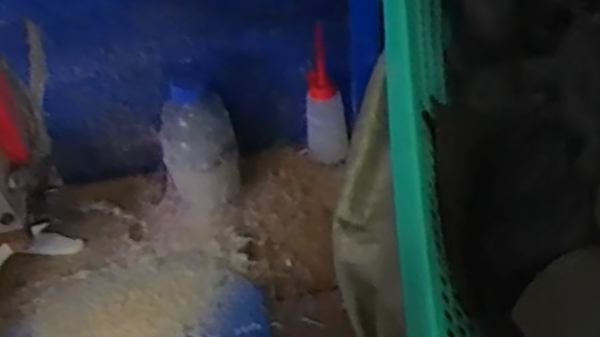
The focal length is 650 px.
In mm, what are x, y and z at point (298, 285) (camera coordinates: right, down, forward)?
(-2, 130, 721)

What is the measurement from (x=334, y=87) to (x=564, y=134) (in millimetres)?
313

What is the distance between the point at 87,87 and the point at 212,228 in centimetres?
24.1

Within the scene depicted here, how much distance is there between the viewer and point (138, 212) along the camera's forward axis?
0.83 m

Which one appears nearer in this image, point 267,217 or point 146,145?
point 267,217

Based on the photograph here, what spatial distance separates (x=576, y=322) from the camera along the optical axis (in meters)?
0.43

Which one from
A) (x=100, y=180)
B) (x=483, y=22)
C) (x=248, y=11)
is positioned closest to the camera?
(x=483, y=22)

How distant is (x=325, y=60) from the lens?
0.76 meters

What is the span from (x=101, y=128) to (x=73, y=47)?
0.19 m

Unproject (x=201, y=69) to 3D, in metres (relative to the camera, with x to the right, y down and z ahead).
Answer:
(-0.122, -0.122, 0.805)

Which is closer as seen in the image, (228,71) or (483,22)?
(483,22)

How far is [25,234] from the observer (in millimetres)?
476

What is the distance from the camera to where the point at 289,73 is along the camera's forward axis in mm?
833

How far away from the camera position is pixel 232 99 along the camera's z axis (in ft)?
2.83

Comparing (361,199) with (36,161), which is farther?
(361,199)

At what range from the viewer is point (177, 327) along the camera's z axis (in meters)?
0.68

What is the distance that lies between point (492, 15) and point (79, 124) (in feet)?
1.82

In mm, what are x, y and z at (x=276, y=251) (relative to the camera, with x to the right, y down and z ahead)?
(-28, 97, 760)

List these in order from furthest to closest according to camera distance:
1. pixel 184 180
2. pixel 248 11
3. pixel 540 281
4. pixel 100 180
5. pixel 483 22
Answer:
pixel 100 180
pixel 184 180
pixel 248 11
pixel 483 22
pixel 540 281

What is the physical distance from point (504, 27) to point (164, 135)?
39.7cm

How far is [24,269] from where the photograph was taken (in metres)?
0.76

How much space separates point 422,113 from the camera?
537 mm

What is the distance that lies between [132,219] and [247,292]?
202mm
